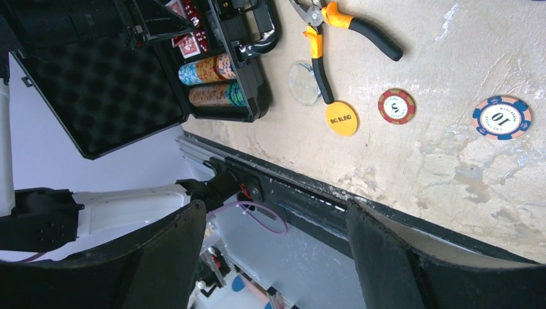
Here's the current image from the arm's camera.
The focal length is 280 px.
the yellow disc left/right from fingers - 8 centimeters right.
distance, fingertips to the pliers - 24 centimeters.
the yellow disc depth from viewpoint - 36 centimeters.
